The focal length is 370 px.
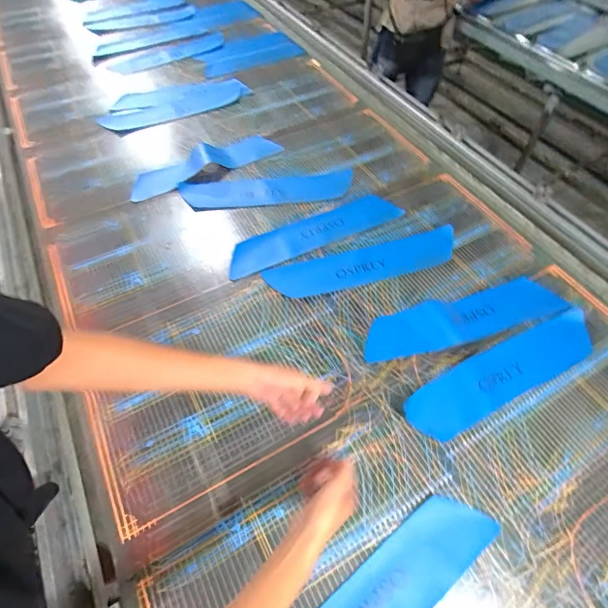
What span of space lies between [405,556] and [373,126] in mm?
1229

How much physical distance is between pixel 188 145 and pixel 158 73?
1.827ft

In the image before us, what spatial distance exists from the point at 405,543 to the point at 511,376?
1.259 feet

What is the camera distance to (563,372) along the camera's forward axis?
0.75 meters

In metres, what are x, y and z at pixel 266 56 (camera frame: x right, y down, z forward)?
(-0.156, -1.016, 1.541)

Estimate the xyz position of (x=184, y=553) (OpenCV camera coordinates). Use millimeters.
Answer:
(-188, 395, 569)

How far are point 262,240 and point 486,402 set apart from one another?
61.7 centimetres

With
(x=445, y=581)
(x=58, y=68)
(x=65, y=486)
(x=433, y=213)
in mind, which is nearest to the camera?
(x=445, y=581)

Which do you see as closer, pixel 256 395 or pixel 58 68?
pixel 256 395

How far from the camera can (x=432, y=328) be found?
0.80 meters

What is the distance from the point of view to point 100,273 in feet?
2.83

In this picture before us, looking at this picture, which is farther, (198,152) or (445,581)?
(198,152)

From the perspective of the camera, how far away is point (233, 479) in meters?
0.63

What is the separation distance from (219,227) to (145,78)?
0.89m

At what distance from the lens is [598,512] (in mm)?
604

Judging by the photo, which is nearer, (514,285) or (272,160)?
(514,285)

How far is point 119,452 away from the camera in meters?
0.65

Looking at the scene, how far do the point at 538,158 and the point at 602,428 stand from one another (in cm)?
228.4

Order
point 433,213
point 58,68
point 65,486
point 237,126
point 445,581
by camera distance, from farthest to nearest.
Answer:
point 58,68
point 237,126
point 433,213
point 65,486
point 445,581

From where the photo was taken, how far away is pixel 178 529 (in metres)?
0.59

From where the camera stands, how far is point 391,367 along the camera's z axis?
0.75m

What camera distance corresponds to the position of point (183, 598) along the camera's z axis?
1.766ft

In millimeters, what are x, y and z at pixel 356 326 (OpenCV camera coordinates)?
(114, 51, 799)
